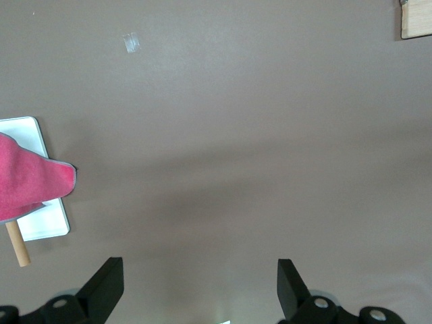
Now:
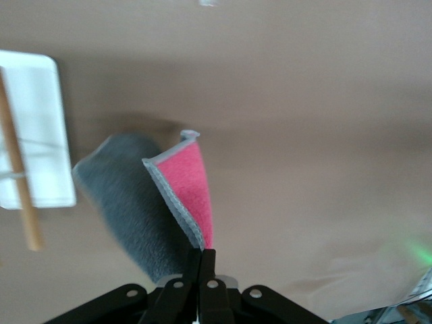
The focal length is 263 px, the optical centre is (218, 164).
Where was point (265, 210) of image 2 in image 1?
[251, 222]
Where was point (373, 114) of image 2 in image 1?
[331, 102]
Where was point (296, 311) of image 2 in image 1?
on the gripper
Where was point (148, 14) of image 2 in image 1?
[92, 70]
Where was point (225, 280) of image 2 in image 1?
on the gripper
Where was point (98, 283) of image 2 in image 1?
hidden
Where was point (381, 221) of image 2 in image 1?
[408, 222]
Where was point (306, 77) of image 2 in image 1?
[240, 85]
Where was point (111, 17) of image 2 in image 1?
[67, 80]
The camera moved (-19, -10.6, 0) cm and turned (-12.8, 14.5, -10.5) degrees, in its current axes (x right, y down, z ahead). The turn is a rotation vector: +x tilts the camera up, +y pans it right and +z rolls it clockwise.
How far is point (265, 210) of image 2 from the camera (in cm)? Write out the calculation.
Same point in image 1: (251, 222)
Lens distortion: small
Without the rotation = (251, 222) rotated by (12.8, -14.5, 10.5) degrees = (179, 161)
Shift in x = 179 - 265 = -86 px
Pixels from centre = 179 - 218 = -39 px
Depth = (focal length * move right - pixels from centre * move ahead) / shift = (263 * (-19) - (-39) * 0) / (-86) = (-4997 - 0) / (-86) = -4997 / (-86) = 58.1 cm
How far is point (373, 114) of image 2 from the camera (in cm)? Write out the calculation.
Same point in image 1: (331, 102)
Lens distortion: small
Without the rotation = (331, 102) rotated by (12.8, -14.5, 10.5) degrees = (278, 60)
Shift in x = 278 - 373 = -95 px
Pixels from centre = 278 - 218 = 60 px
Depth = (focal length * move right - pixels from centre * move ahead) / shift = (263 * (-19) - 60 * 0) / (-95) = (-4997 - 0) / (-95) = -4997 / (-95) = 52.6 cm
